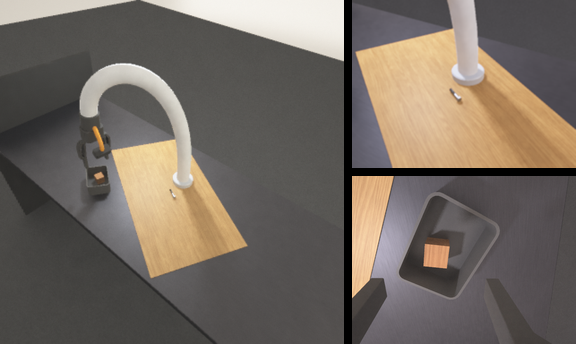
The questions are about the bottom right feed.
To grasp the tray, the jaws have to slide right.
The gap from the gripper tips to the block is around 3.3in.
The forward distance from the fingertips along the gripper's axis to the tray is 4.5in.
